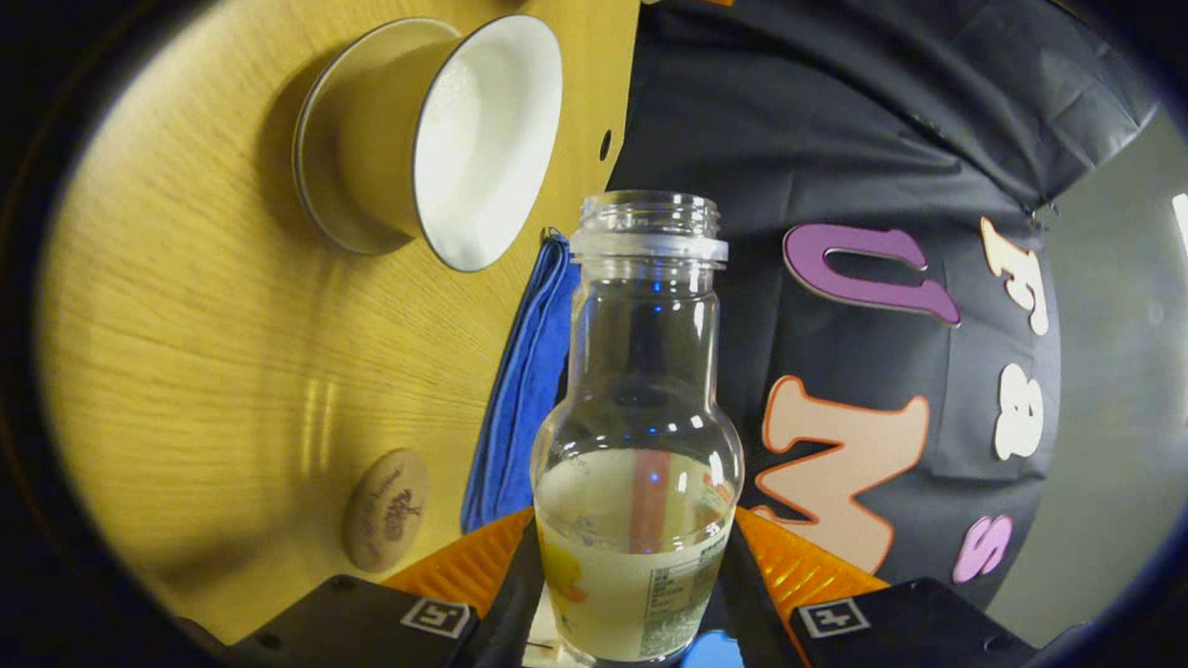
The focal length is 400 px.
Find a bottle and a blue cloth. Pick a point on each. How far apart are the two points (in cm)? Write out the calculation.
Bottle: at (635, 474), depth ≈ 9.1 cm
Blue cloth: at (547, 359), depth ≈ 44.1 cm
Difference across the image ≈ 10.4 cm
Depth difference = 44.1 − 9.1 = 35.0 cm
Total distance = √(difference across the image² + depth difference²) = √(10.4² + 35.0²) = 36.5 cm
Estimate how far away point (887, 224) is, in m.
0.688
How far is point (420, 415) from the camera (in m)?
0.214
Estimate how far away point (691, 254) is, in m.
0.091
